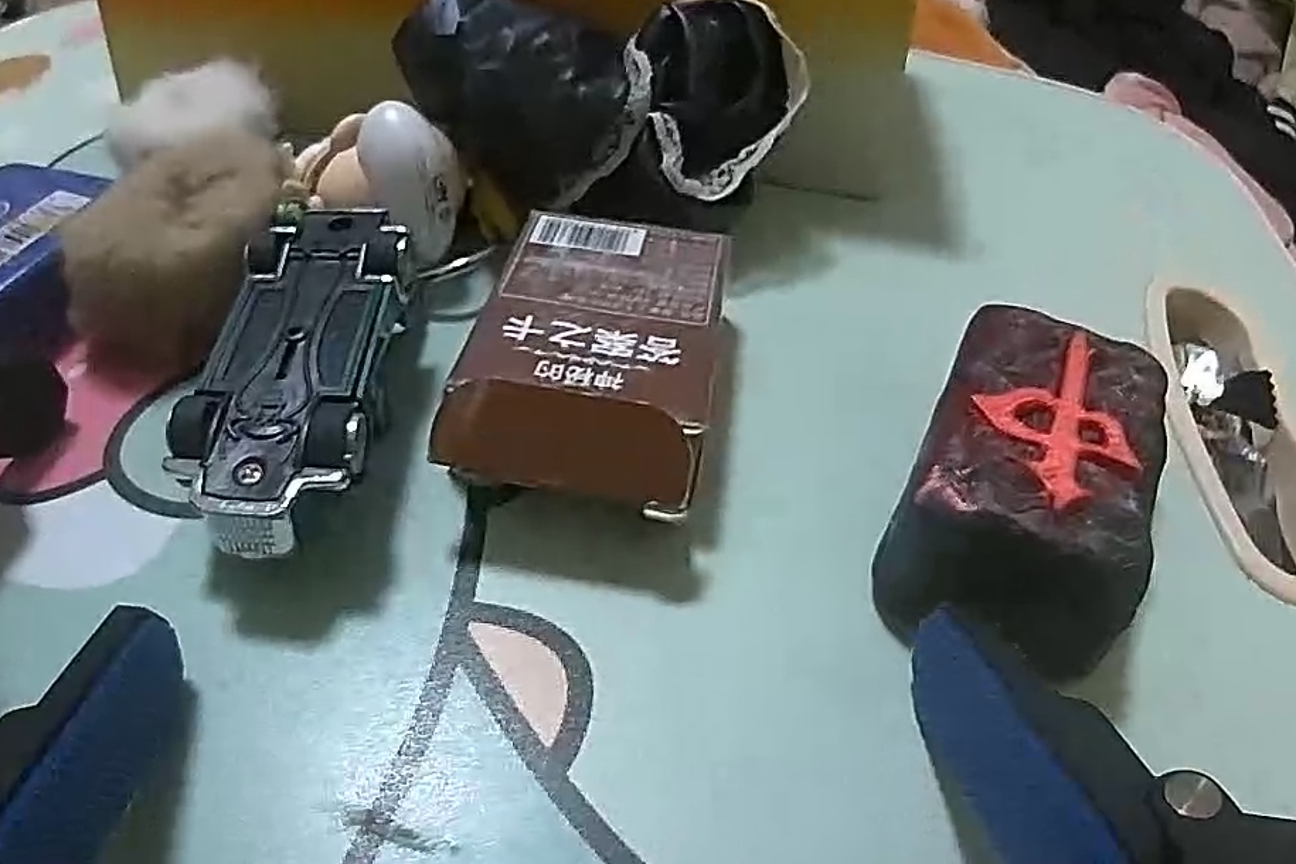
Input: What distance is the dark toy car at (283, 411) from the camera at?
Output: 12.6 centimeters
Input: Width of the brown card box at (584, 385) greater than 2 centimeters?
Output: Yes
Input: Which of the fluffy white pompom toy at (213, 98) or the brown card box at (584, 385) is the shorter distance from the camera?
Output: The brown card box
